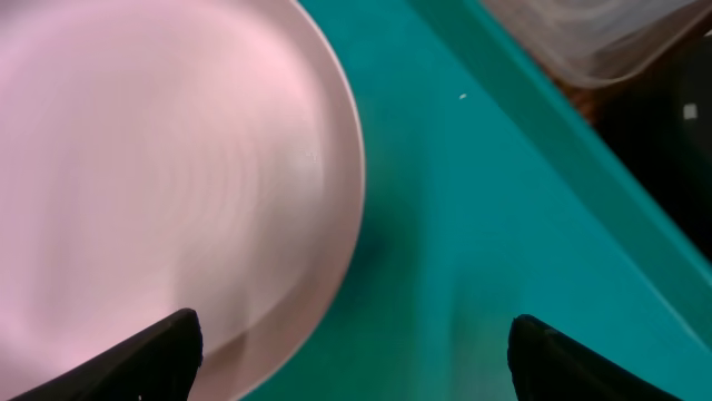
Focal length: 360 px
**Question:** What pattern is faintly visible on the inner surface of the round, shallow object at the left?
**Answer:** Faint concentric rings are visible on its inner surface.

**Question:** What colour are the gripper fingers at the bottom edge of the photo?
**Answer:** Black.

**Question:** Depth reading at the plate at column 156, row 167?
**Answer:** 5.9 inches

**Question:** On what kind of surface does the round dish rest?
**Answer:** It rests on a flat, teal surface with a straight border along one side.

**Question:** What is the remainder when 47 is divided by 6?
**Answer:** The remainder is 5.

